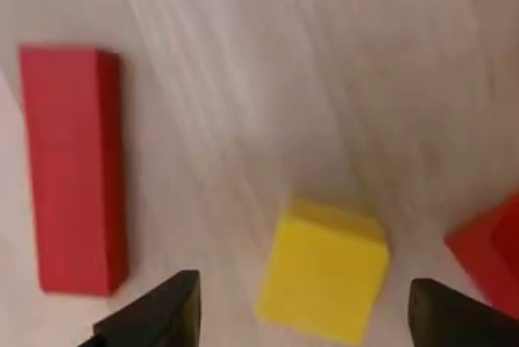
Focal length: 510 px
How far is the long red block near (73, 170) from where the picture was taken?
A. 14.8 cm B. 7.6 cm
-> A
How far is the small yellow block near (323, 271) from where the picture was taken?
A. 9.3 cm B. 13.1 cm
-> B
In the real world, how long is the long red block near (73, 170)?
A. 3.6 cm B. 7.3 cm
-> B
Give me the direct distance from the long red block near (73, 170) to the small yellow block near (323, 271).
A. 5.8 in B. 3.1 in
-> B
